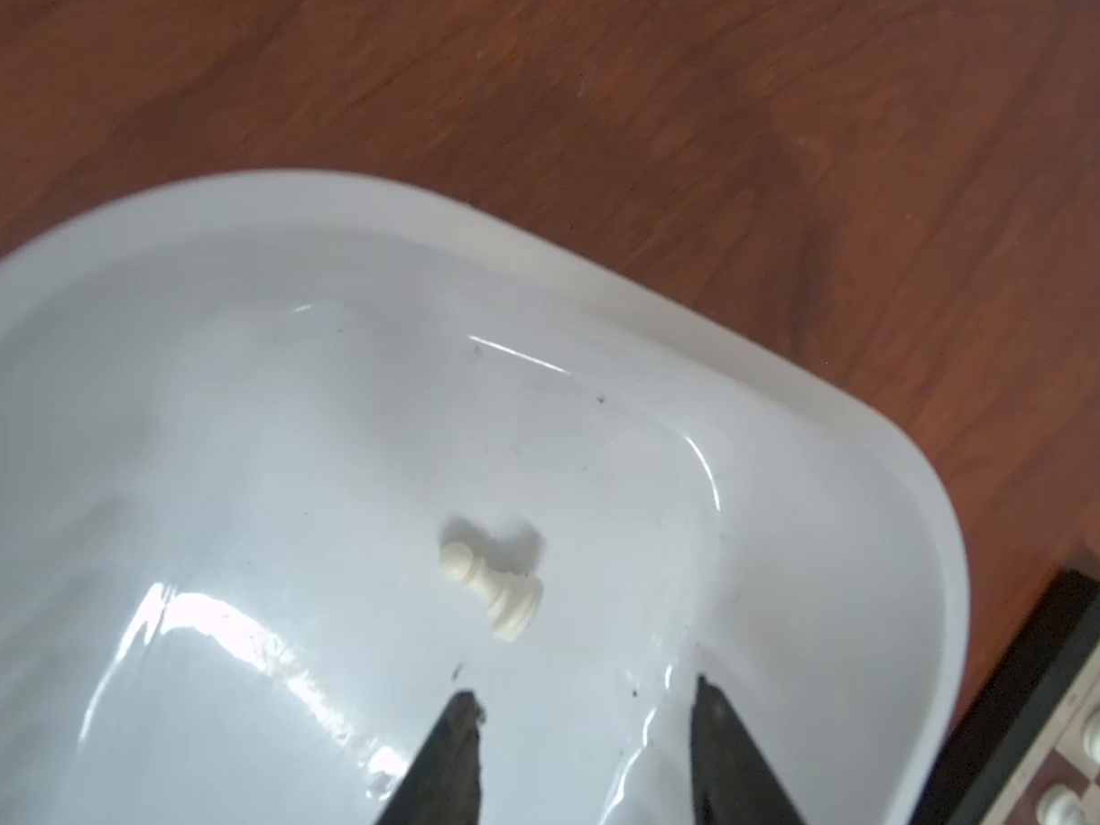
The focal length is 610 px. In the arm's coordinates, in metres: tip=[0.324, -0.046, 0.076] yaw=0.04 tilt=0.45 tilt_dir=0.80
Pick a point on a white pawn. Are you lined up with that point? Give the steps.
White pawn: at (510, 592)
Going straight down, the gripper lands at: (498, 548)
Error right in the picture ≈ 0.003 m
Error up in the picture ≈ -0.012 m
Picture right, in the arm's axes = (cos(yaw), sin(yaw)) = (cos(0.04), sin(0.04)) = (0.999, 0.040)
Picture up, in the arm's axes = (-sin(yaw), cos(yaw)) = (-0.040, 0.999)
Move = error right * picture right + error up * picture up = 0.003 * (0.999, 0.040) + (-0.012) * (-0.040, 0.999) = (0.003, -0.012) m
New position = tip + move = (0.324, -0.046) + (0.003, -0.012) = (0.327, -0.058) m
Length of the move = sqrt(0.003^2 + (-0.012)^2) = 0.012 m
Lined up (within 0.02 m)? 0.012 < 0.02, so yes
